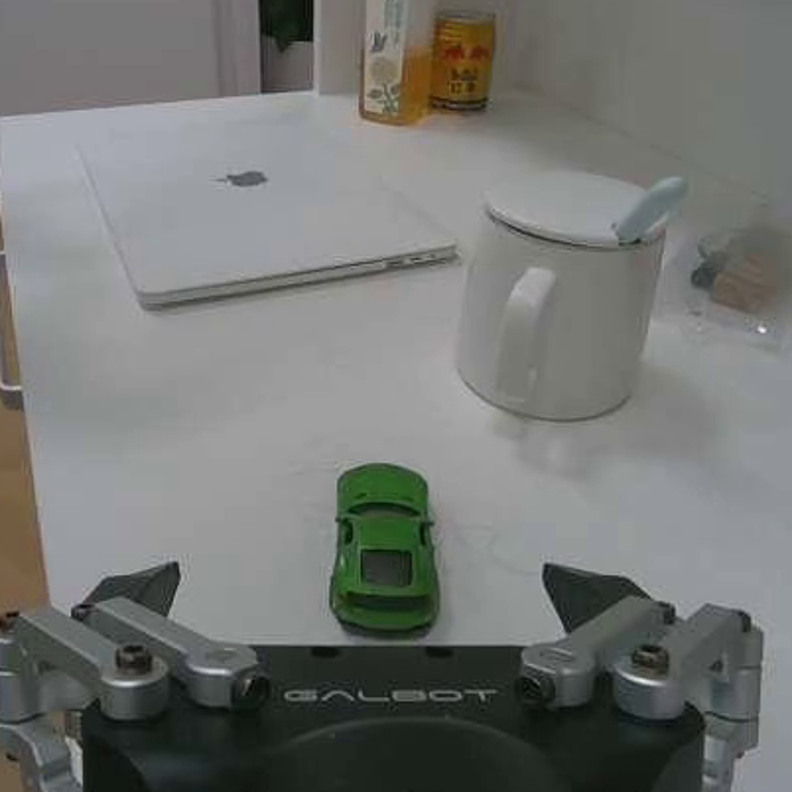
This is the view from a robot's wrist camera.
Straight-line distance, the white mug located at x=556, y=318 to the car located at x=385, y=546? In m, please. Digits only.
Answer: 0.134
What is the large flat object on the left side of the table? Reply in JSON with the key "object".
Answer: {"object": "laptop"}
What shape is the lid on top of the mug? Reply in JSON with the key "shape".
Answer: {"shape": "round"}
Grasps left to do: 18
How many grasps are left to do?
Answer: 18 grasps
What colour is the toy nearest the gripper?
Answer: The toy is green.
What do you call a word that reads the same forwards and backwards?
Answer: A palindrome
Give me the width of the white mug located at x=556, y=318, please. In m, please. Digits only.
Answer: 0.085
